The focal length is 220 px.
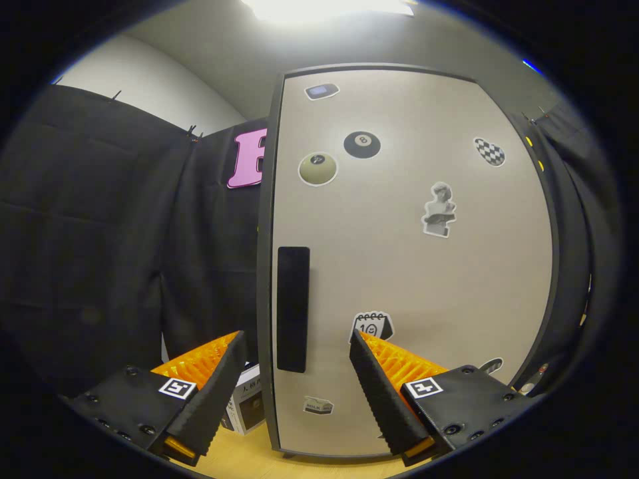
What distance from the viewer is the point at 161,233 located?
0.885 m

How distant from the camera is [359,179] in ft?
0.735

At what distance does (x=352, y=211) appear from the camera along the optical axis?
222 millimetres

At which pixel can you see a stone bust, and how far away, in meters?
[438, 210], 0.199 meters

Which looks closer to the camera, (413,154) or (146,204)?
(413,154)

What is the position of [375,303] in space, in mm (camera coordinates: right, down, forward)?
(57, 73, 204)

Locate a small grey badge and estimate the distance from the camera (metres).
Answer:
(321, 92), 0.256 metres

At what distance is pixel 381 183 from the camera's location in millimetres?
218

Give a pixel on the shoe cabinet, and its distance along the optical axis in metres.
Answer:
(404, 266), 0.202 metres

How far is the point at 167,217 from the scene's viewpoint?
0.928m

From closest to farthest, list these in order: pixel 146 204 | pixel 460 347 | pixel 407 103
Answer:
pixel 460 347
pixel 407 103
pixel 146 204

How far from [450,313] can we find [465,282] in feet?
0.130

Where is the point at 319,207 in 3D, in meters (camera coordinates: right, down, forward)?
(0.001, -0.039, 0.231)

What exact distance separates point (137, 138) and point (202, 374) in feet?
4.266

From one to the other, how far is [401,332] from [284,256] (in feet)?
0.496

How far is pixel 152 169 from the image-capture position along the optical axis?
2.775 ft

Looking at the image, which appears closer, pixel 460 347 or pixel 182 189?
pixel 460 347

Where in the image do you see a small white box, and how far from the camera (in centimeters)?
(245, 400), 38.5 centimeters

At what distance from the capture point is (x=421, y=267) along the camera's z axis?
0.648ft

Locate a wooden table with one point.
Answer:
(251, 459)

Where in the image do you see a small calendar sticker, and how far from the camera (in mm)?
[371,325], 201 mm

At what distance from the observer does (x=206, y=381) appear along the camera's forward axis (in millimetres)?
68

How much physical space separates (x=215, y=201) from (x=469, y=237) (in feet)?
3.340
